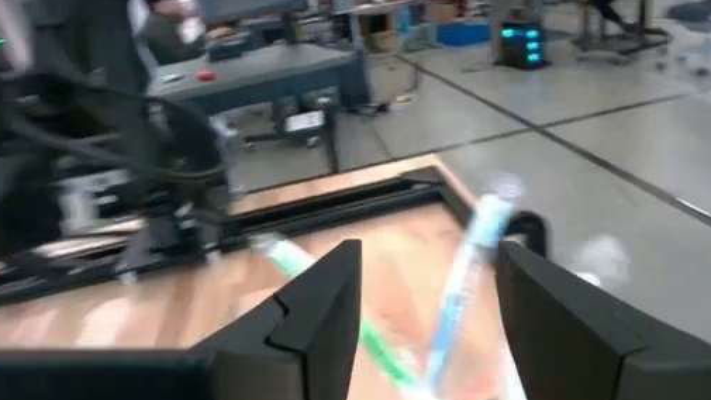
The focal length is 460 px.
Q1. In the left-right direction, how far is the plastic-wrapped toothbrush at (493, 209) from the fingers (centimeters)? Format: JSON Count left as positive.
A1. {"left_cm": -5.5}

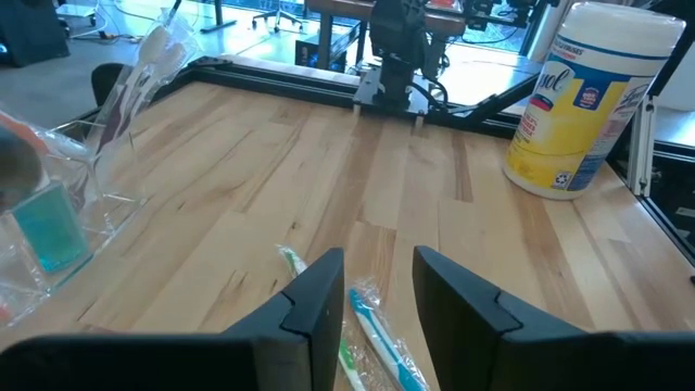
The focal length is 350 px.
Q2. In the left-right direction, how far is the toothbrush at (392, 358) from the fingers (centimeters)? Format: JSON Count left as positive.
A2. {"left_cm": -2.0}

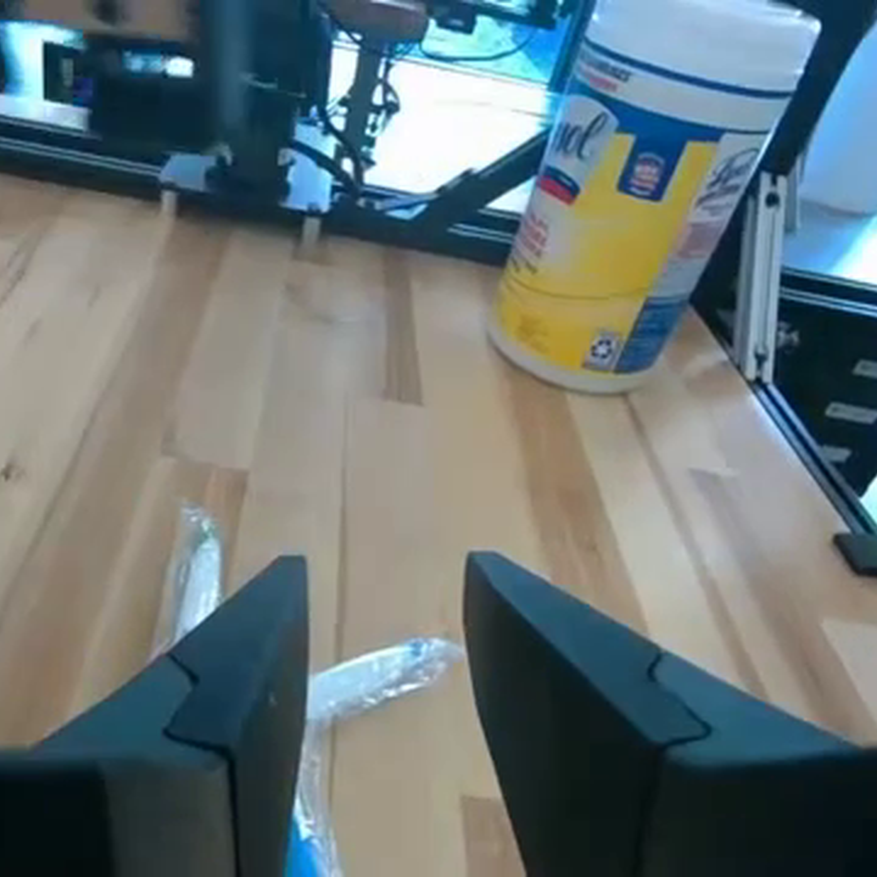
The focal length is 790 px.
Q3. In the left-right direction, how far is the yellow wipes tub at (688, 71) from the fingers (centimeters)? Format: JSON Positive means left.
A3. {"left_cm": -16.0}

